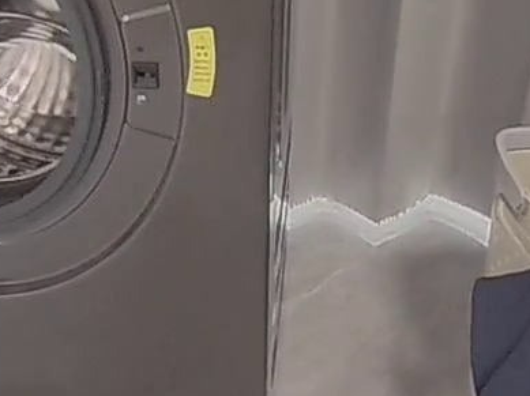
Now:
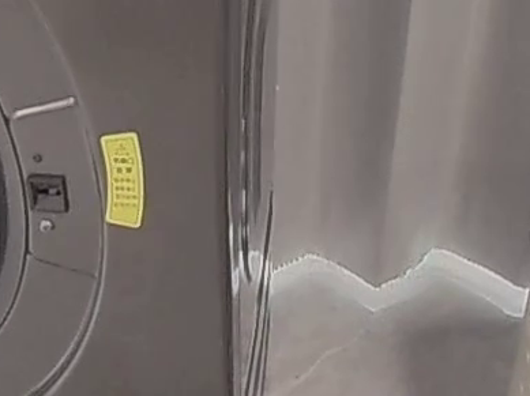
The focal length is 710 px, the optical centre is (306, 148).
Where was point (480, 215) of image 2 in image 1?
[466, 162]
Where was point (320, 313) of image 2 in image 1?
[329, 243]
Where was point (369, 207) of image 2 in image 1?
[371, 152]
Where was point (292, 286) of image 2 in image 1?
[305, 222]
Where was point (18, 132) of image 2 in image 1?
[126, 30]
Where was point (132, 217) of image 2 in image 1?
[206, 88]
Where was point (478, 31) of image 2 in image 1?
[462, 1]
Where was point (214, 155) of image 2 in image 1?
[263, 44]
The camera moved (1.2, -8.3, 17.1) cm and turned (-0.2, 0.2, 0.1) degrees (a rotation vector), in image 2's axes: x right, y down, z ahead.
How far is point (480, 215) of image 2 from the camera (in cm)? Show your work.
Same point in image 1: (466, 162)
Lens distortion: small
Without the rotation = (466, 162) rotated by (0.2, -0.2, -0.1) degrees = (463, 159)
Disparity in y = 159 − 215 = -56 px
Pixels from centre = 159 − 148 = 11 px
Depth = (focal length × move down − pixels from centre × move ahead) / disparity = (710 × (-8.3) − 11 × 17.1) / (-56) = (-5893 − 188.1) / (-56) = -6081.1 / (-56) = 108.6 cm
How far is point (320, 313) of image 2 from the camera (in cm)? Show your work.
Same point in image 1: (329, 243)
Lens distortion: small
Without the rotation = (329, 243) rotated by (0.2, -0.2, -0.1) degrees = (327, 240)
Disparity in y = 240 − 313 = -73 px
Pixels from centre = 240 − 148 = 92 px
Depth = (focal length × move down − pixels from centre × move ahead) / disparity = (710 × (-8.3) − 92 × 17.1) / (-73) = (-5893 − 1573.2) / (-73) = -7466.2 / (-73) = 102.3 cm
